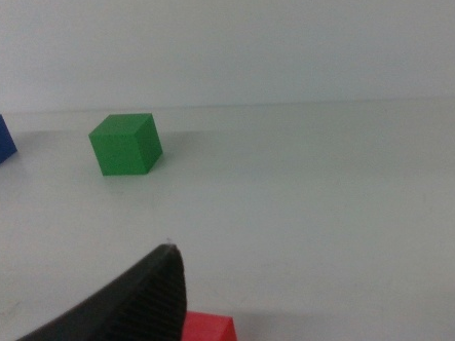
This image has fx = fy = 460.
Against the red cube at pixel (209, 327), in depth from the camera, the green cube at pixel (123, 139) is farther.
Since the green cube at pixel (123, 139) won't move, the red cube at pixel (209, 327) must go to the left in the image to meet it.
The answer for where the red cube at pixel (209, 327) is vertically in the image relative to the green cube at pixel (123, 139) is down.
